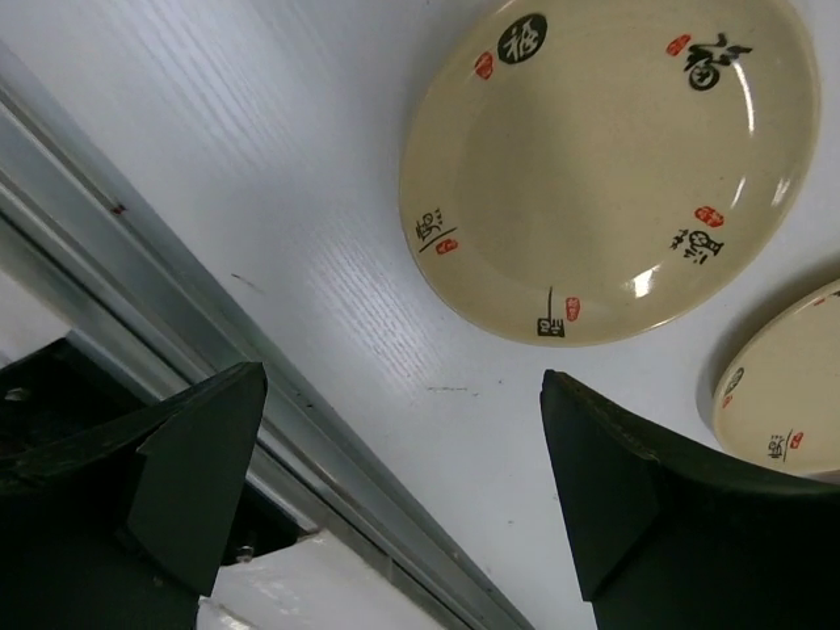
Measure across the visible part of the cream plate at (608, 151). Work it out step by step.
True size ≈ 15.3 cm
Edges: (402, 172), (805, 172)
Size in pixels = 805 − 402 = 403 px
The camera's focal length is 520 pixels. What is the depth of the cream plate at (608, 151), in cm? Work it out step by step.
Depth = focal length × true size ÷ size in pixels = 520 × 15.3 ÷ 403 = 19.7 cm
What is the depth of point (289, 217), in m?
0.21
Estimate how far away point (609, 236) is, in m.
0.22
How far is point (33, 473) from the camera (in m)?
0.07
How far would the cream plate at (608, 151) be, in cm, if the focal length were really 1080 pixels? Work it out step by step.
Depth = focal length × true size ÷ size in pixels = 1080 × 15.3 ÷ 403 = 41.0 cm
